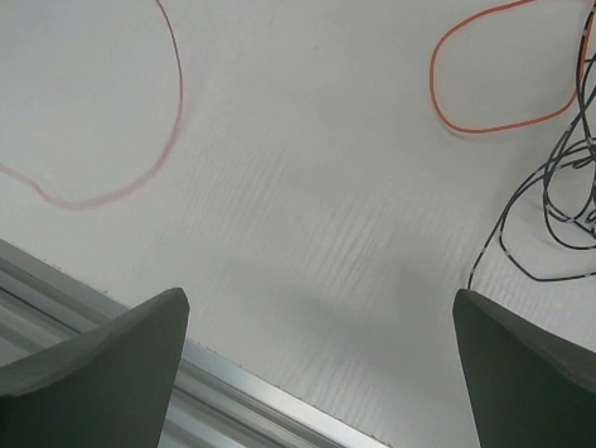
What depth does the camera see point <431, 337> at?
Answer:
approx. 281mm
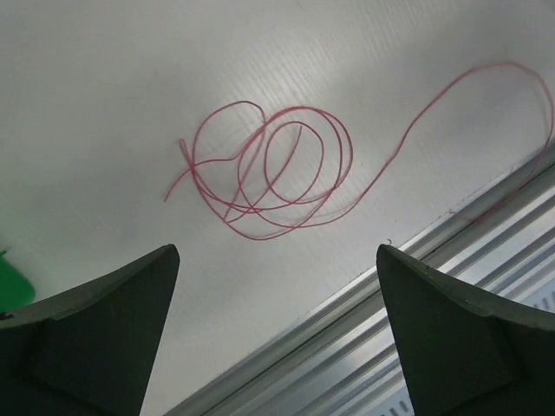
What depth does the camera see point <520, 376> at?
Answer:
approx. 60mm
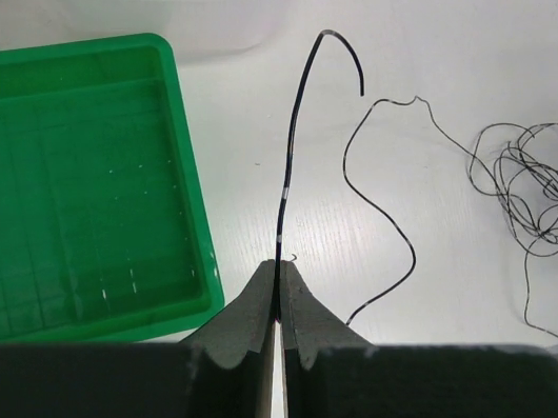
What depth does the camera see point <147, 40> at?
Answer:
approx. 344mm
